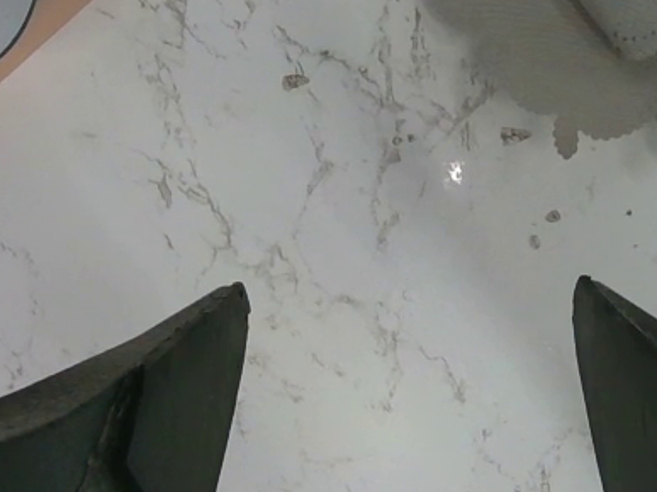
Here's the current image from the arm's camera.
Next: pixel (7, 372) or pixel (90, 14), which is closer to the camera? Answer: pixel (90, 14)
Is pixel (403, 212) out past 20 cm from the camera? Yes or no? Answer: yes
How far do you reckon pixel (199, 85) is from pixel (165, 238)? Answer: 6.6 cm
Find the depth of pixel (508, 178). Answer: 23.9 cm
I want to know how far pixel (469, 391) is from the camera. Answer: 26.6 cm
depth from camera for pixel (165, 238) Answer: 28.7 cm
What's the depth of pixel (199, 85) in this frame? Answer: 26.5 cm
